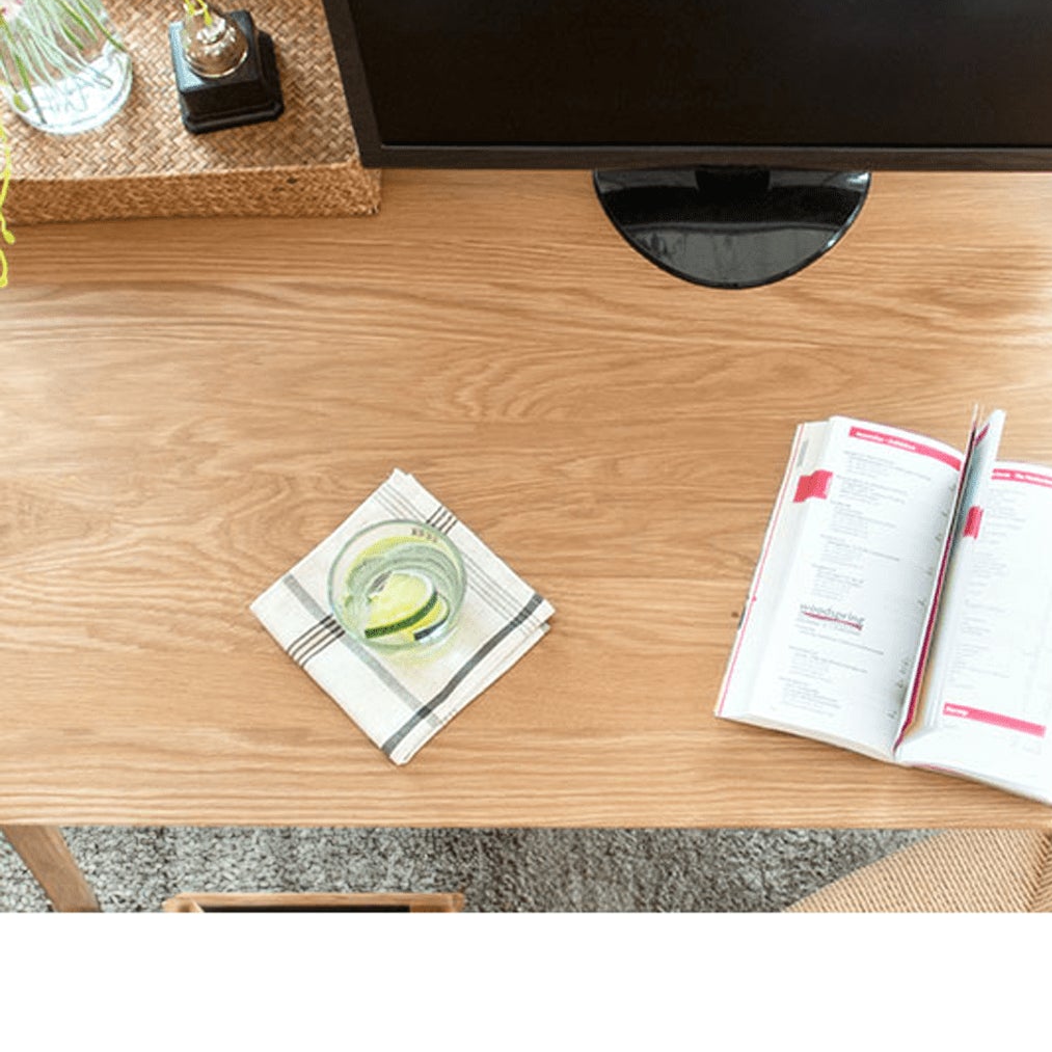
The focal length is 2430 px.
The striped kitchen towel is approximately 0.18 m in width.
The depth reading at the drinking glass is 1.63 m.
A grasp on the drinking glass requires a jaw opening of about 0.09 m.
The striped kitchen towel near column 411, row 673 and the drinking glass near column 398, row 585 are 0.06 m apart.
